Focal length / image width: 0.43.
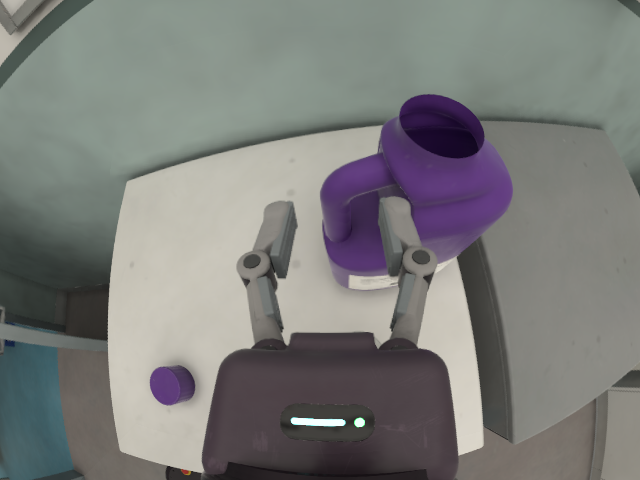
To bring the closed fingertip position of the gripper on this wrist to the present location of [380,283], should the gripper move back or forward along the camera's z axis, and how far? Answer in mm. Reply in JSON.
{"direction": "forward", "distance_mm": 185}

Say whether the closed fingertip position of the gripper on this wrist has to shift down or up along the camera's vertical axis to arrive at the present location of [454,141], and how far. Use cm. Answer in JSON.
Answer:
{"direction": "up", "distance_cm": 8.2}

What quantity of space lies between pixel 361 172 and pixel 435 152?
11.4cm

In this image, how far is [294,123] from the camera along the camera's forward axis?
446 mm

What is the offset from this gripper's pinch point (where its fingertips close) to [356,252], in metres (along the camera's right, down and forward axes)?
(0.026, 0.018, 0.127)

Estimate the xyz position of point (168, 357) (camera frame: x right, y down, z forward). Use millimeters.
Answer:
(-232, 180, 346)

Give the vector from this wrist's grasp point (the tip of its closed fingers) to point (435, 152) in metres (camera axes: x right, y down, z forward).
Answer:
(0.102, -0.076, 0.113)

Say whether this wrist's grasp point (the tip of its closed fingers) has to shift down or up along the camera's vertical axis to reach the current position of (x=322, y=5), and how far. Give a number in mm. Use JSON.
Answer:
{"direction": "up", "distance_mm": 280}

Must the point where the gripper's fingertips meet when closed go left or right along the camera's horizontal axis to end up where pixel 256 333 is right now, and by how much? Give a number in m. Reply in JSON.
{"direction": "left", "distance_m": 0.028}

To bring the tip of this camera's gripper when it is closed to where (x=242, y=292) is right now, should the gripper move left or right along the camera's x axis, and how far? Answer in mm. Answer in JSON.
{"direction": "left", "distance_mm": 118}

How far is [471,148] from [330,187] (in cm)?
14.6

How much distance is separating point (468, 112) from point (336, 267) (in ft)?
0.613

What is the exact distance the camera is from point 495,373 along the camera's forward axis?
32.9 cm

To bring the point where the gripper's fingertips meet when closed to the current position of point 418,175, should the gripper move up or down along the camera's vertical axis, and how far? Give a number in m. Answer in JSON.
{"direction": "up", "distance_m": 0.030}

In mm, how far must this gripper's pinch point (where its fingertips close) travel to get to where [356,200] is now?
148

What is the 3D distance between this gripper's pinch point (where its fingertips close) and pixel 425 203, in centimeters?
6.6

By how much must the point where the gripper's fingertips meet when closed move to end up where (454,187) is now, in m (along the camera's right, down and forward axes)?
(0.070, -0.024, 0.022)

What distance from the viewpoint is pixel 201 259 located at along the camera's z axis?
397mm

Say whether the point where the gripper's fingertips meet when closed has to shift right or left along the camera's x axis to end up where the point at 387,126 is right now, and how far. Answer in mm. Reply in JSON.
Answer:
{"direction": "right", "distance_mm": 36}

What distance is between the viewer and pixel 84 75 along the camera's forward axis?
0.793 feet
